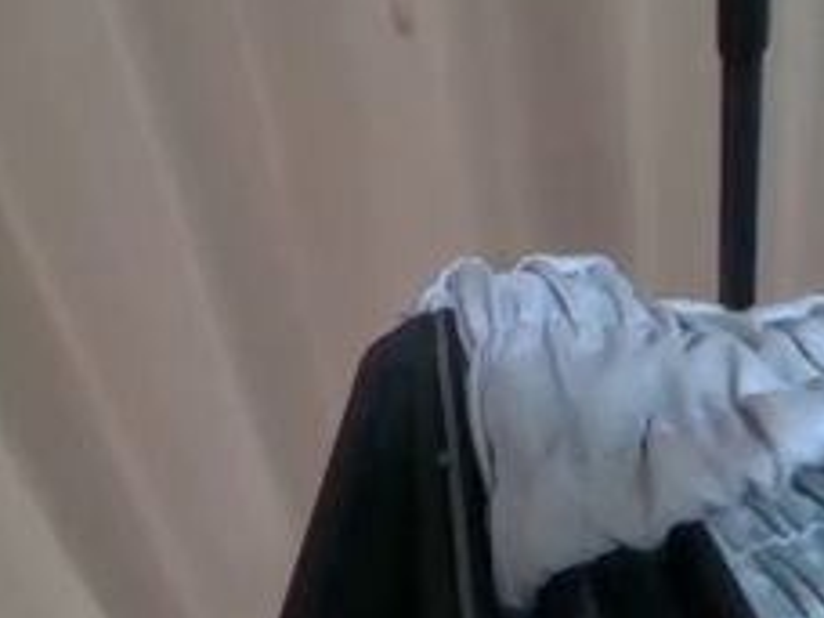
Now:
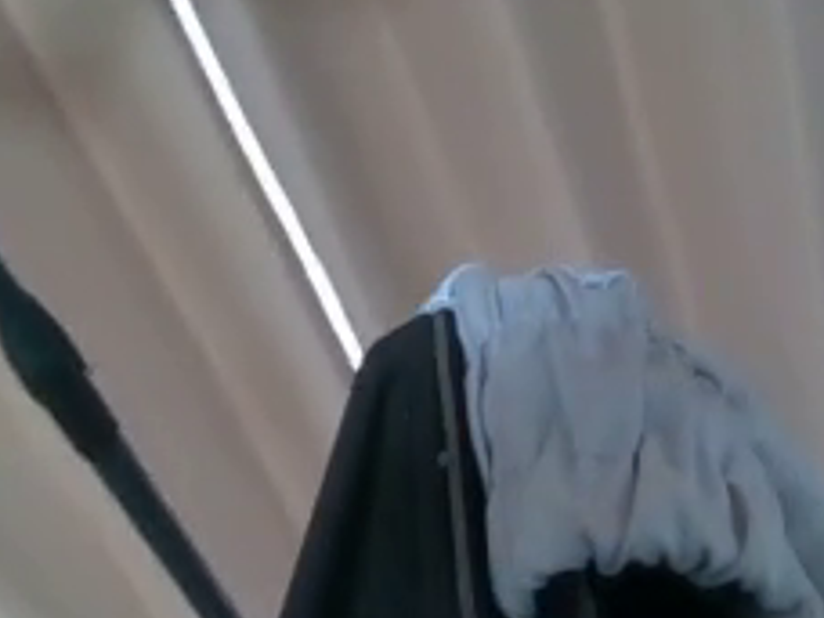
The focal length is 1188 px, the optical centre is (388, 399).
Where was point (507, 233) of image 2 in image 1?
out of view
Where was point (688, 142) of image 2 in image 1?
[70, 249]
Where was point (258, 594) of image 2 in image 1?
out of view
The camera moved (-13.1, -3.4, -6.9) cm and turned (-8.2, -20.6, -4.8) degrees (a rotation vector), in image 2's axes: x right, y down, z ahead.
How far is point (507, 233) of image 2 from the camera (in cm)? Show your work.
Same point in image 1: out of view, so can't triangulate
Depth ≈ 90.2 cm
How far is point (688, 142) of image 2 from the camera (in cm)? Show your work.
Same point in image 1: (70, 249)
Lens distortion: small
Without the rotation = (70, 249) rotated by (8.2, 20.6, 4.8) degrees = (523, 69)
Shift in x = 523 - 688 = -165 px
Pixels from centre = 523 - 388 = 135 px
Depth = (focal length · move right - pixels from centre · move ahead) / shift = (1188 · (-13.1) - 135 · (-6.9)) / (-165) = (-15562.8 - (-931.5)) / (-165) = -14631.3 / (-165) = 88.7 cm
